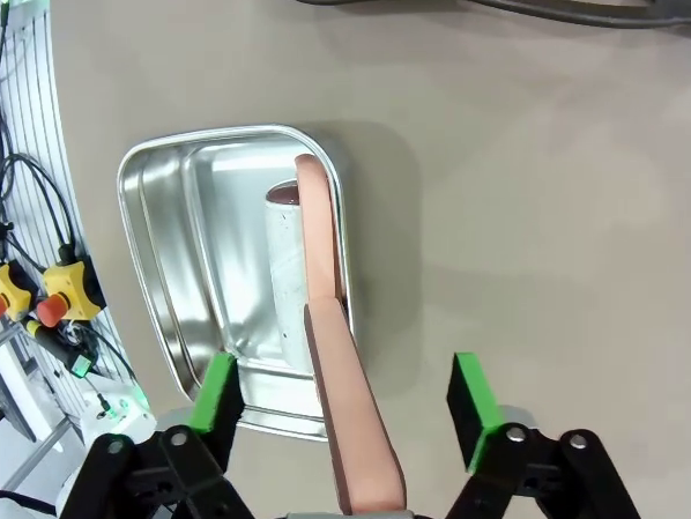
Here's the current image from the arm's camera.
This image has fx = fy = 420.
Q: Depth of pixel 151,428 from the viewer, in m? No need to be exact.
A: 0.61 m.
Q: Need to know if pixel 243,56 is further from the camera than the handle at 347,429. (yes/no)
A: Yes.
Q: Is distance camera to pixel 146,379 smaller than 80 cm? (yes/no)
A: Yes.
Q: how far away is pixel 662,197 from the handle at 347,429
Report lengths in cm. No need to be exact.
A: 20 cm.
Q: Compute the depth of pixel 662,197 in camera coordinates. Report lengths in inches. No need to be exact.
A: 7 in.
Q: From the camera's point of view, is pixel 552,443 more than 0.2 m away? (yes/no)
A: No.
